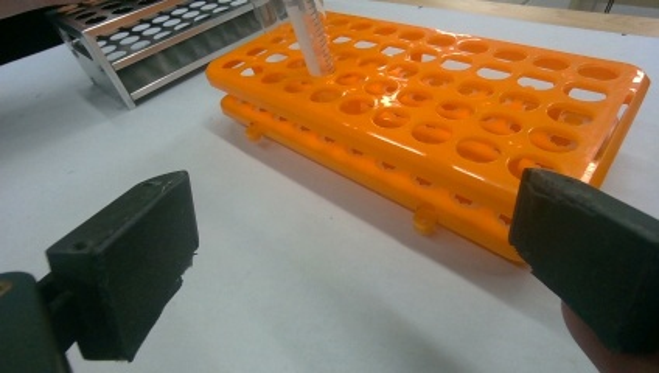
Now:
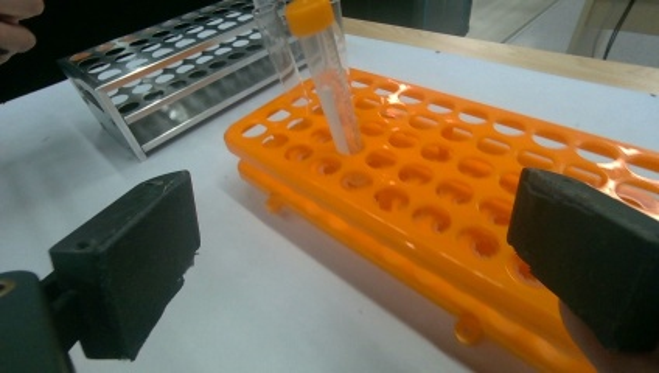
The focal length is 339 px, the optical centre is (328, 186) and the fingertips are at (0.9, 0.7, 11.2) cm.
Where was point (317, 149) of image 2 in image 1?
[293, 75]
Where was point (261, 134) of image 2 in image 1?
[241, 66]
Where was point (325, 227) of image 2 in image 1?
[300, 148]
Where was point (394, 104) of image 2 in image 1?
[367, 37]
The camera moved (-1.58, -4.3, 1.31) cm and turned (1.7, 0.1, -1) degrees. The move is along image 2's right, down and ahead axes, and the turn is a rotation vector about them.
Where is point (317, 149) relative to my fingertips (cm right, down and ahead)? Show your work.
In image 1: (293, 75)
Lens distortion: small
Corrected for the turn = (293, 75) rotated by (-1.7, -0.1, 1) degrees = (295, 85)
Parallax in y = 85 − 149 = -64 px
Pixels from centre = 85 − 186 = -101 px
Depth = (focal length × move down − pixels from centre × move ahead) ÷ parallax = (339 × (-4.3) − (-101) × 1.31) ÷ (-64) = (-1457.7 − (-132.31)) ÷ (-64) = -1325.39 ÷ (-64) = 20.7 cm
Right of the camera = (x − centre x) × depth ÷ focal length = (317 − 328) × 20.7 ÷ 339 = -0.7 cm
Down from the camera = (y − centre y) × depth ÷ focal length = (149 − 186) × 20.7 ÷ 339 = -2.3 cm
From the fingertips = (right, down, depth) − fingertips = (-0.7, -2.3, 20.7) − (0.9, 0.7, 11.2) = (-1.6, -3.0, 9.5) cm
Would closing now pinch that exact spot? no
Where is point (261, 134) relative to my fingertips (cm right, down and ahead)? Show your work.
In image 1: (241, 66)
Lens distortion: small
Corrected for the turn = (241, 66) rotated by (-1.7, -0.1, 1) degrees = (243, 76)
Parallax in y = 76 − 134 = -58 px
Pixels from centre = 76 − 186 = -110 px
Depth = (focal length × move down − pixels from centre × move ahead) ÷ parallax = (339 × (-4.3) − (-110) × 1.31) ÷ (-58) = (-1457.7 − (-144.1)) ÷ (-58) = -1313.6 ÷ (-58) = 22.6 cm
Right of the camera = (x − centre x) × depth ÷ focal length = (261 − 328) × 22.6 ÷ 339 = -4.5 cm
Down from the camera = (y − centre y) × depth ÷ focal length = (134 − 186) × 22.6 ÷ 339 = -3.5 cm
From the fingertips = (right, down, depth) − fingertips = (-4.5, -3.5, 22.6) − (0.9, 0.7, 11.2) = (-5.4, -4.2, 11.4) cm
Would closing now pinch that exact spot? no
